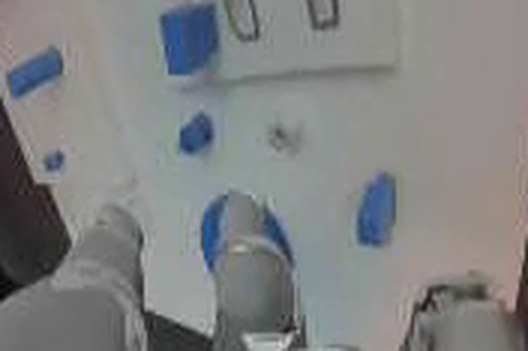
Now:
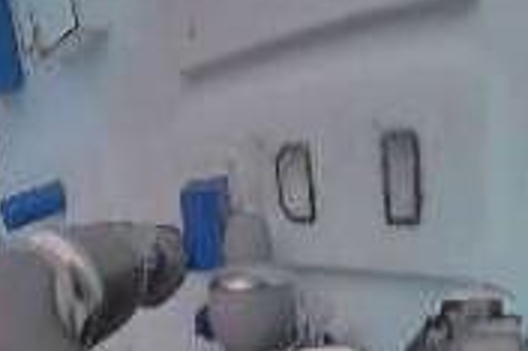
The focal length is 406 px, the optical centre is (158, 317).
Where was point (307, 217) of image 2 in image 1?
[253, 34]
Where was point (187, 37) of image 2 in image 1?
out of view
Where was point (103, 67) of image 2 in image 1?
out of view
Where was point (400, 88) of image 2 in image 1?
out of view
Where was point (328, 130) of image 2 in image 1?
out of view
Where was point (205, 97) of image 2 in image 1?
out of view
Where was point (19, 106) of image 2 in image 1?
out of view
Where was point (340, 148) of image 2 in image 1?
out of view
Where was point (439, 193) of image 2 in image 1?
out of view
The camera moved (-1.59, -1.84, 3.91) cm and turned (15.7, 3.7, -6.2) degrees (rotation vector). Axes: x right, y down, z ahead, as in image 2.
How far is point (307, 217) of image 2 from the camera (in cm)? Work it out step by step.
Same point in image 1: (253, 34)
Lens distortion: too large to triangulate
Estimated depth ≈ 13.7 cm
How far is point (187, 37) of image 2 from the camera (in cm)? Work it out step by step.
Same point in image 1: out of view, so can't triangulate
Estimated depth ≈ 14.7 cm
